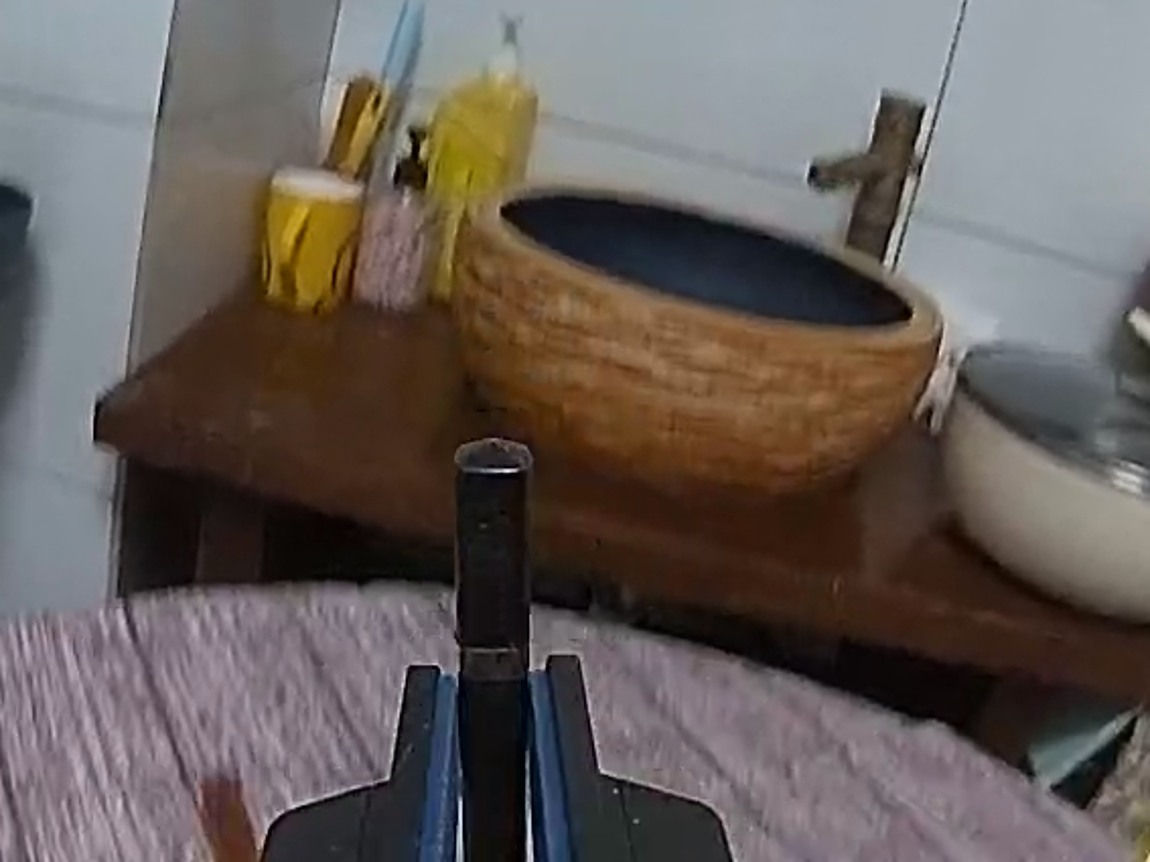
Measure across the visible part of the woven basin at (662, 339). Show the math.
Physical size ≈ 33.6 cm
Edges: (454, 280), (909, 410)
Size in pixels = √((909 - 454)² + (410 - 280)²) = 473 px
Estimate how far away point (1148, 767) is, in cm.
78.0
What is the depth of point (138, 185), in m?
0.844
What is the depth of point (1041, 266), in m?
1.142
